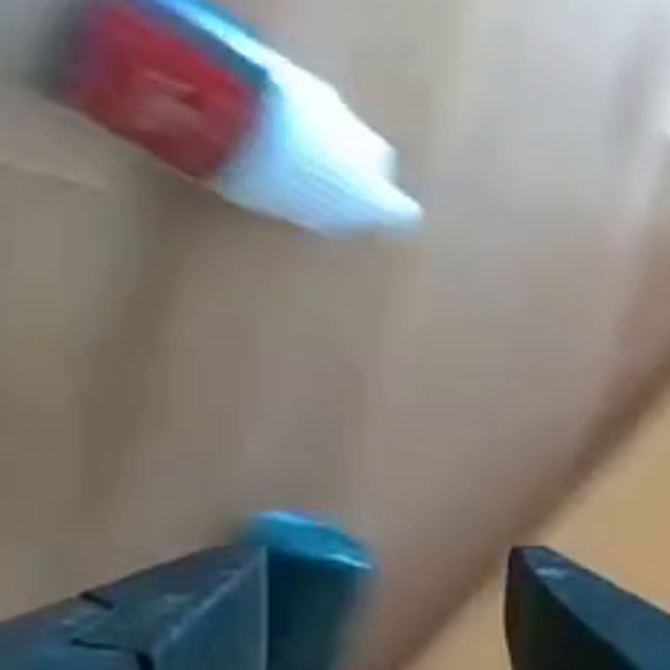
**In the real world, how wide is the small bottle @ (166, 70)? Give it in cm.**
approximately 1.6 cm

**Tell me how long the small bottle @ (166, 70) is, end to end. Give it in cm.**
approximately 4.8 cm

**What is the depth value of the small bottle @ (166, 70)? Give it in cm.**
approximately 9.9 cm

